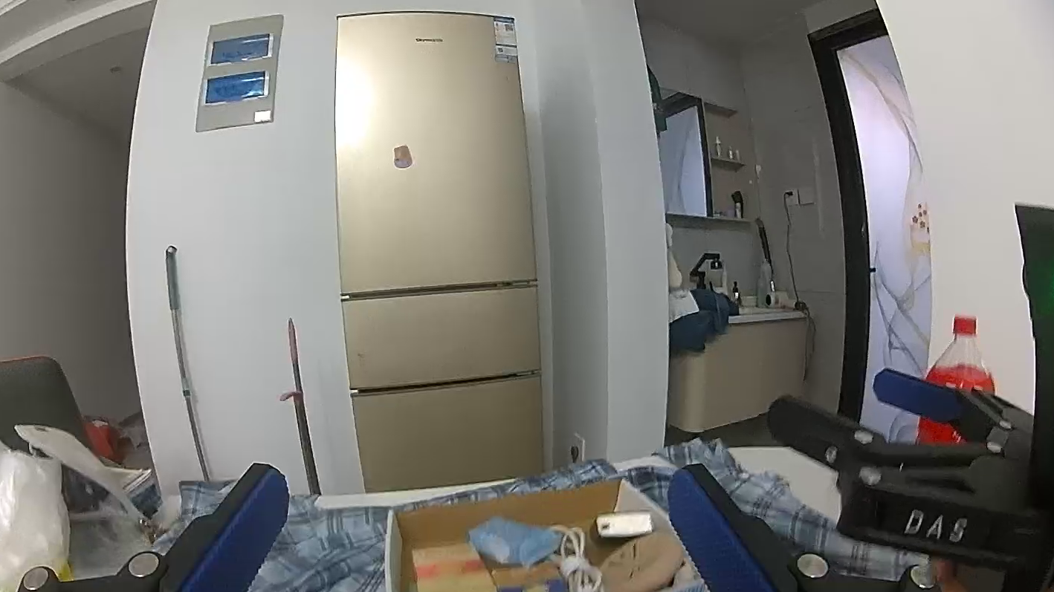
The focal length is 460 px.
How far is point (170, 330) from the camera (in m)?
1.46
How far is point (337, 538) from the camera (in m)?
0.41
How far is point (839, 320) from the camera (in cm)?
158.2
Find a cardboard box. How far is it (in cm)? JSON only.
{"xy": [572, 508], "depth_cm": 43.7}
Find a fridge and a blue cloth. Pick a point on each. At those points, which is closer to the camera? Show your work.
Fridge: pixel (432, 163), depth ~ 113.6 cm
Blue cloth: pixel (692, 330), depth ~ 142.3 cm
Comparison: 113.6 < 142.3
Closer: fridge
